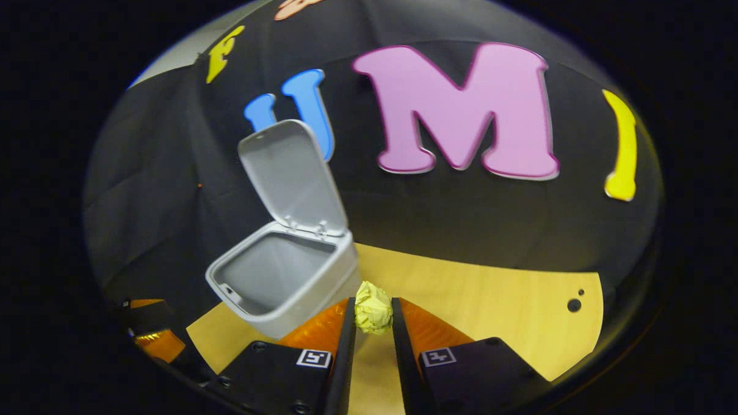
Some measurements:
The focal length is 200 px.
Camera-to-surface at (198,198) range (cm)? A rough figure will do. Answer: 61 centimeters
Camera-to-surface at (452,338) range (cm)? A rough figure will do. Answer: 7 centimeters
Camera-to-surface at (448,281) range (cm)? A rough figure will do. Answer: 45 centimeters
